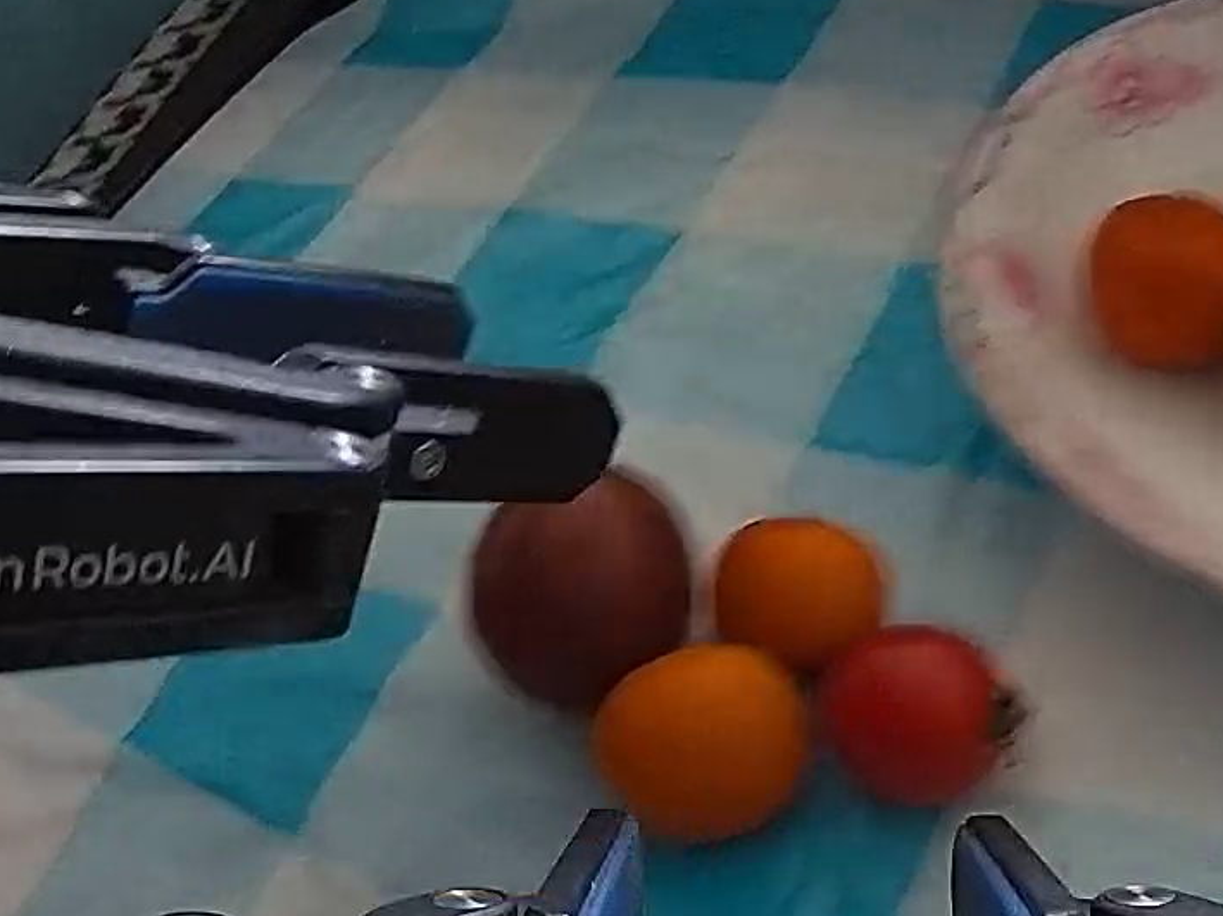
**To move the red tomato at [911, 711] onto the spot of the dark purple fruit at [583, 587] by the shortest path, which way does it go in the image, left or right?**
left

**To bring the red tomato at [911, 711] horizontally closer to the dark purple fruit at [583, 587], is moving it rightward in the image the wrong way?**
yes

